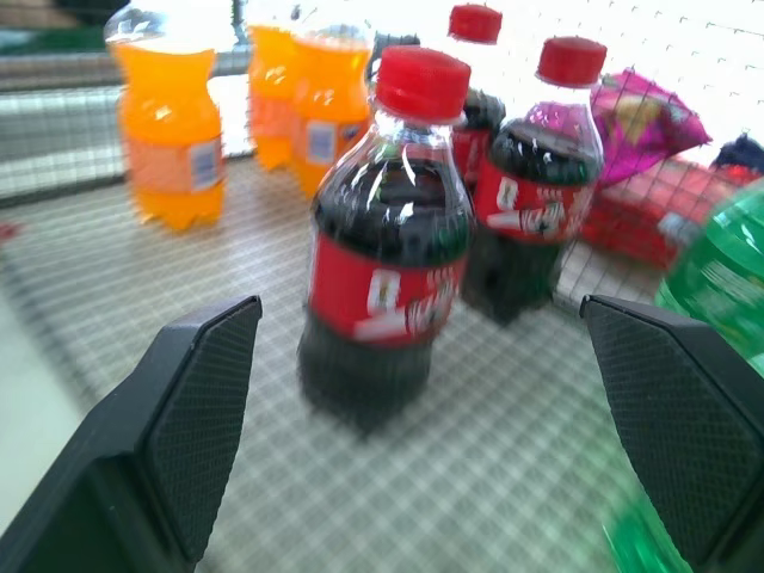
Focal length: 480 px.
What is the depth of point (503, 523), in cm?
19.3
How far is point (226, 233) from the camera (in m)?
0.335
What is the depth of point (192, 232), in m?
0.331
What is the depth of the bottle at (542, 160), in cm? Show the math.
Physical size ≈ 15.9 cm
Edges: (492, 318), (582, 38)
Size in the image = √((582 - 492)² + (318 - 38)²) = 294 px
Depth = focal length · physical size / size in the image = 480 · 15.9 / 294 = 26.0 cm
